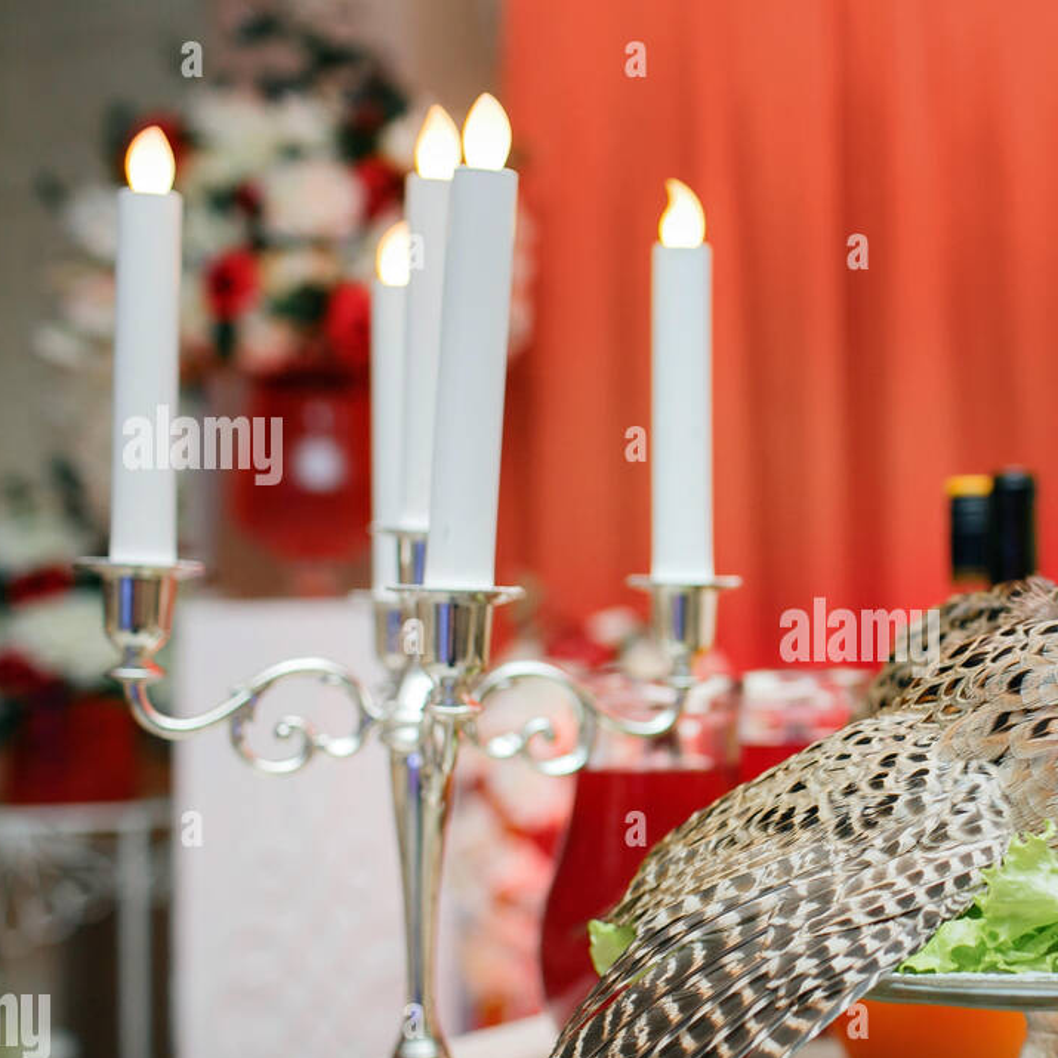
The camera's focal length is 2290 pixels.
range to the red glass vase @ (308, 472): 1.83 meters.
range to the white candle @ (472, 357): 0.99 meters.
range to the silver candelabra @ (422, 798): 1.11 meters.
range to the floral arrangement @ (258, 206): 1.88 meters.
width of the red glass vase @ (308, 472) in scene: 0.17 meters.
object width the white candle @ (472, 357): 0.03 meters.
